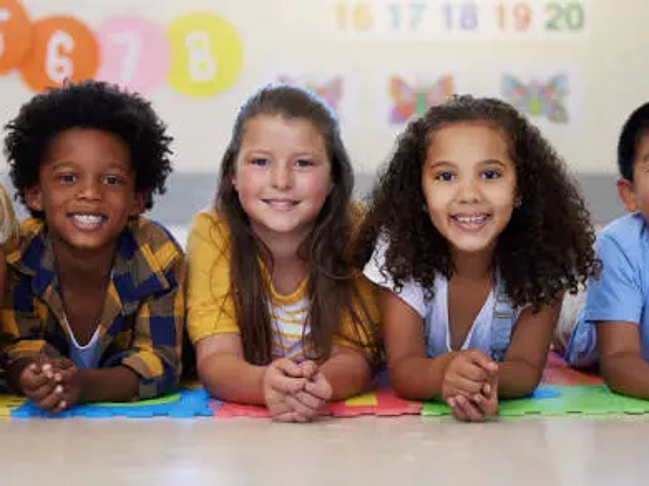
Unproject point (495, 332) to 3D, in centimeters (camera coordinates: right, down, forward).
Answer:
(31, 16, 192)

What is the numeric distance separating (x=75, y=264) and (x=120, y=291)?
0.35ft

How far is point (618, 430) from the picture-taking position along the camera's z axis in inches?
64.9

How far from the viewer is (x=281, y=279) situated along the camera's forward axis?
1.99 metres

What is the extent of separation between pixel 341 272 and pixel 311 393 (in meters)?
0.33

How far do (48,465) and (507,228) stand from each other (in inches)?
36.1

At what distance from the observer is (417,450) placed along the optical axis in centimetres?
152

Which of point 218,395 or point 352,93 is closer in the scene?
point 218,395

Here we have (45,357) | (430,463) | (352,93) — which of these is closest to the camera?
(430,463)

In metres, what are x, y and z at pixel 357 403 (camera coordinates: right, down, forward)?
(0.06, 0.28, 1.84)

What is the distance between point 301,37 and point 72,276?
2991mm

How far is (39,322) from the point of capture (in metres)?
1.92

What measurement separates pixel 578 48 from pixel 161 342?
3.39 m

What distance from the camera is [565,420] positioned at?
173 cm

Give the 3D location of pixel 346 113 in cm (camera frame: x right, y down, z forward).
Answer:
(10, -58, 483)

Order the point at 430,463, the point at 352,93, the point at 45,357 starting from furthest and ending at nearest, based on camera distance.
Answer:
the point at 352,93
the point at 45,357
the point at 430,463

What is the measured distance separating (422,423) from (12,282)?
2.54 feet

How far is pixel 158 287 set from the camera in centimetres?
194

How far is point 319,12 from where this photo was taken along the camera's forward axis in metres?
4.75

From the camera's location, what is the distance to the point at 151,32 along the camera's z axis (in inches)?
186

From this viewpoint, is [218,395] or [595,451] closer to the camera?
[595,451]

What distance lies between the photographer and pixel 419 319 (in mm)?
1885

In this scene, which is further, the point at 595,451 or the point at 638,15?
the point at 638,15
